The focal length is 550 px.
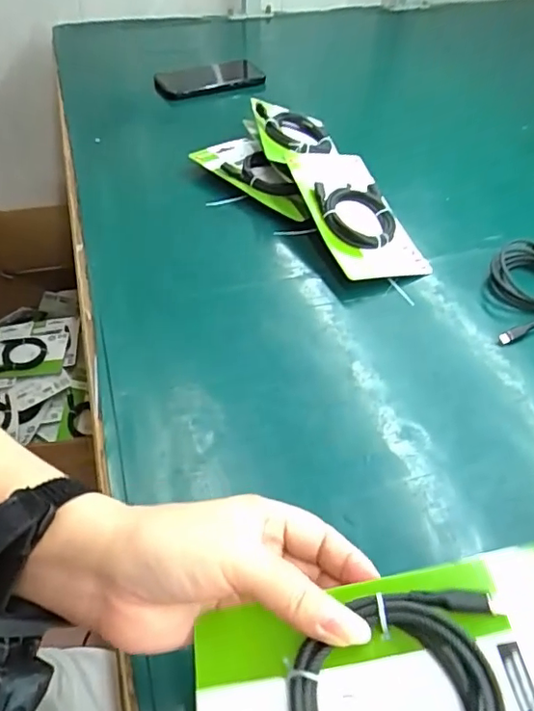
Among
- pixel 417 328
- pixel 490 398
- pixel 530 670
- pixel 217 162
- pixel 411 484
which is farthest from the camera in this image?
pixel 217 162

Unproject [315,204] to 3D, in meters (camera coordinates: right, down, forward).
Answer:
(0.051, -0.158, 0.575)

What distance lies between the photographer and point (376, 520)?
1.212 ft

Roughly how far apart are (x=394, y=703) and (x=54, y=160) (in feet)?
4.070

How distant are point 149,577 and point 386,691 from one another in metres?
0.119

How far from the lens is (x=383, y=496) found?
1.222 ft

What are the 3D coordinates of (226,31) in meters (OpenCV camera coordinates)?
(-0.081, -0.642, 1.088)

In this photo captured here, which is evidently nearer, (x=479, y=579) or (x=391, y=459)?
(x=479, y=579)

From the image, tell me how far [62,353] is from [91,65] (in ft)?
2.059

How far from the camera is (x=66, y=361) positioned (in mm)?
1019

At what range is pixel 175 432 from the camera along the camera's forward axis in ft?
1.402

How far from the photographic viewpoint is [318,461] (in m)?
0.402

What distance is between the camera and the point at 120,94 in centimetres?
123.5

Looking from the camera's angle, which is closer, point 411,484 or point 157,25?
point 411,484

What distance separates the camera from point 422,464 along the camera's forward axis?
1.309 ft

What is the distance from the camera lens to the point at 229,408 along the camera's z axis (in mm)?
437

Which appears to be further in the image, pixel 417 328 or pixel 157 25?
pixel 157 25

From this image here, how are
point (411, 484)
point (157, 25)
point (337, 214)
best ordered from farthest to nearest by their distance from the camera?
point (157, 25) → point (337, 214) → point (411, 484)

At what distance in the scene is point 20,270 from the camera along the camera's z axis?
120.4 cm

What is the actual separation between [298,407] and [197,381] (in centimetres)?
8.7

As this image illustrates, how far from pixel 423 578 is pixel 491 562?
0.031m

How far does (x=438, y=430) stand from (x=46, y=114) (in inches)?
41.94

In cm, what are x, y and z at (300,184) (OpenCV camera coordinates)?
(3.6, -18.7, 59.9)
